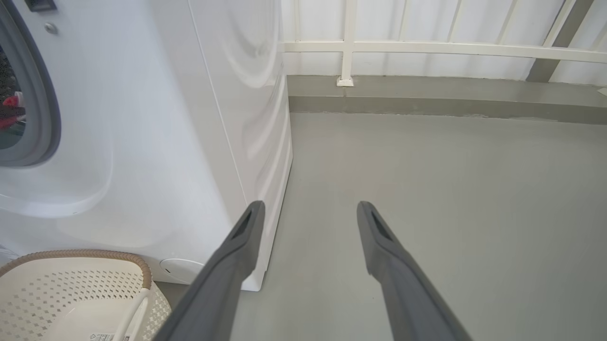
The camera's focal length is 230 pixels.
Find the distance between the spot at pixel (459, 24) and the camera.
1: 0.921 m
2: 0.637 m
1
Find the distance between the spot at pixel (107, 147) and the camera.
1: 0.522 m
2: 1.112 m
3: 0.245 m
3
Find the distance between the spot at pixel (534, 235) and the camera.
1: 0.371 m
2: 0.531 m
2
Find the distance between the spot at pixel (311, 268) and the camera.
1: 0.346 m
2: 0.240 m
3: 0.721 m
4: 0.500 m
4
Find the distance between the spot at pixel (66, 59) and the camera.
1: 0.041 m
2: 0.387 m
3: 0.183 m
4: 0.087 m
3
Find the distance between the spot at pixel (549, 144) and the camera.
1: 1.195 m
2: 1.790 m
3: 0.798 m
3
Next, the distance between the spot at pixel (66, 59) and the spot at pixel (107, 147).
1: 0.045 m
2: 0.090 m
2
